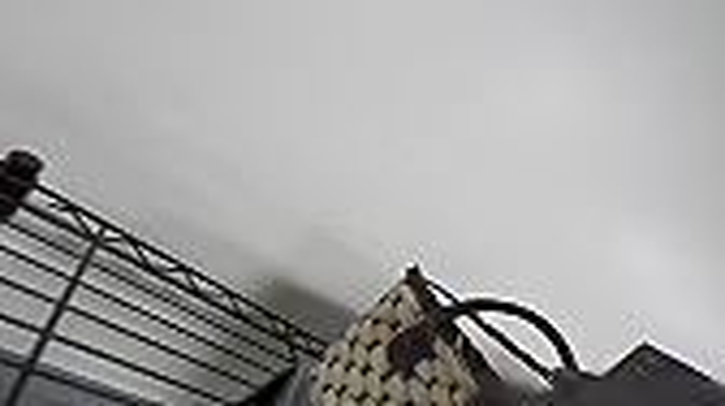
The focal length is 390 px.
what is distance of the basket seen at (390, 356) to the camera

About 31.0 cm from the camera.

Is the camera closer to point (230, 88) than to point (403, 118)? True or false?

true

Distance from point (472, 105) to the basket seen at (390, 356)?

Looks like 35.0 cm.

How far do you reckon point (403, 118) is from point (230, 88)?

That's roughly 20.9 cm.

Which object lies further away from the lens, point (140, 97) or point (567, 114)?

Point (567, 114), it's more distant.

point (442, 321) further from lens than point (472, 105)
True or false?

false

Tell me the distance between the camera and point (489, 136).

About 53.7 cm.

Find the distance between point (442, 321) and point (567, 114).

About 42.9 cm.

